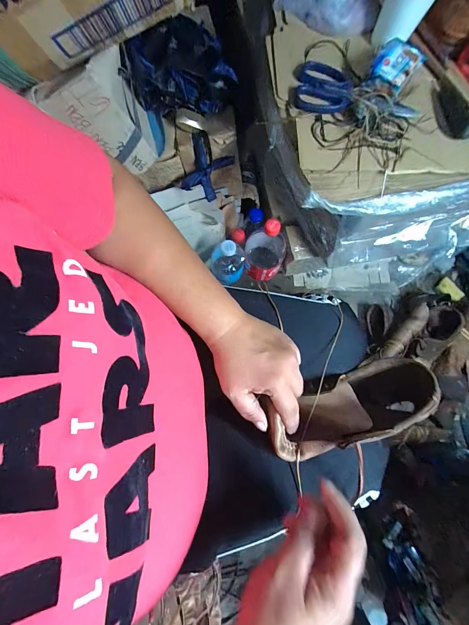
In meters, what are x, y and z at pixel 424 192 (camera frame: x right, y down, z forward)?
(0.281, -0.178, 0.409)

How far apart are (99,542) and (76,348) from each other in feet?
0.318

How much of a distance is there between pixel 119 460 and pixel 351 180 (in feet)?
1.394

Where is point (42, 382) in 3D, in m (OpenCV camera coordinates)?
(-0.094, 0.034, 0.135)

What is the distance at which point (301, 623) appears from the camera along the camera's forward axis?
183 mm

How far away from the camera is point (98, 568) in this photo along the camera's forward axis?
134 mm

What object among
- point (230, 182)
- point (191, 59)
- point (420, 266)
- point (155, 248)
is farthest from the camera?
point (420, 266)

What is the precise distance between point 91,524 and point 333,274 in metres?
0.806

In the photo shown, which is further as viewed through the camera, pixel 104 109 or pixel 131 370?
pixel 104 109

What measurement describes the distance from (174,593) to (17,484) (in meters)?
0.522

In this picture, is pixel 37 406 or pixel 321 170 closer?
pixel 37 406

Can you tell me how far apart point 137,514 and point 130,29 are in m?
0.523

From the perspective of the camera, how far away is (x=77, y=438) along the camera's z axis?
142 mm

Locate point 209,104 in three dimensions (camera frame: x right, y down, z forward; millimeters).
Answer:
(-45, -371, 492)

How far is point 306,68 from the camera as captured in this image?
39.5cm

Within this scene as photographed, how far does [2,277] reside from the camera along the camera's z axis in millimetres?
133

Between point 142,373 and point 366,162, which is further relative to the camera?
point 366,162

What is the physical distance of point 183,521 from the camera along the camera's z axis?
228mm

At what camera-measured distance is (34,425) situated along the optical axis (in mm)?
132

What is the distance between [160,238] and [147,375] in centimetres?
14.7

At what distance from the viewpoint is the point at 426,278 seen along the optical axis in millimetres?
837

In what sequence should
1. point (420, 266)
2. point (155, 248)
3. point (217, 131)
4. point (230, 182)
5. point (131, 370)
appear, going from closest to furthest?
point (131, 370) → point (155, 248) → point (217, 131) → point (230, 182) → point (420, 266)

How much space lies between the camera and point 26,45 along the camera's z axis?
0.318m
